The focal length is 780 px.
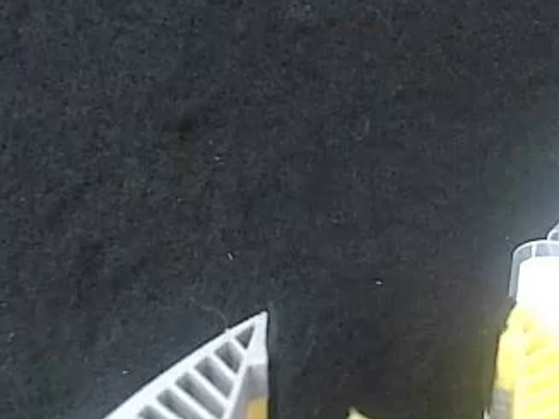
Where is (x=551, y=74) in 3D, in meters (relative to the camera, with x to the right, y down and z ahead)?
(0.072, -0.036, 0.202)

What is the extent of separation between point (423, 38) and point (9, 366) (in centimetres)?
12.6

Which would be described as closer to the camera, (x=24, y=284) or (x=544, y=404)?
(x=544, y=404)

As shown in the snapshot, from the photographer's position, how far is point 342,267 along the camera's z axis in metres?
0.178

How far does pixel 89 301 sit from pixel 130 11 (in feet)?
0.241

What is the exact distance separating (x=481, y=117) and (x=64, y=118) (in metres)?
0.101

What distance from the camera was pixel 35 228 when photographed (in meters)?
0.174

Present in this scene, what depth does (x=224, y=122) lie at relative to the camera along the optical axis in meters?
0.188

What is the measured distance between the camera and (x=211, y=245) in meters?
0.177

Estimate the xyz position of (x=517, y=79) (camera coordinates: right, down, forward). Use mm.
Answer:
(62, -34, 201)

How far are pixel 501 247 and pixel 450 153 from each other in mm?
27

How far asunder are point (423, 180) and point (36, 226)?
0.089 m

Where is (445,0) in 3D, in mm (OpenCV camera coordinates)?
(45, -56, 208)

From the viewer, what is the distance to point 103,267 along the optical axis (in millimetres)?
172

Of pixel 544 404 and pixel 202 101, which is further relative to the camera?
pixel 202 101

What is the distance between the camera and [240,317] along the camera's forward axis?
0.171m

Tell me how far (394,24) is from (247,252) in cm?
7.4

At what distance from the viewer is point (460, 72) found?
200 millimetres

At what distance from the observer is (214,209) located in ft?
0.590

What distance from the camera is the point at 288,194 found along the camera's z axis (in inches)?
7.20

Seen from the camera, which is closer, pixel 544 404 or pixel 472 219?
pixel 544 404
